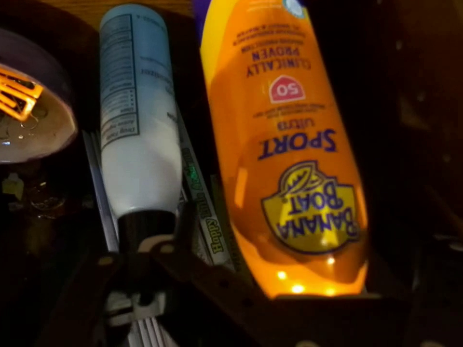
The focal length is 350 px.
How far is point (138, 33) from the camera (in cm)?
19.0
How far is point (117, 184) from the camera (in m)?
0.163
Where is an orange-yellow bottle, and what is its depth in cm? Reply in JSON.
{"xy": [294, 195], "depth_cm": 12.8}
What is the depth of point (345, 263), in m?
0.122
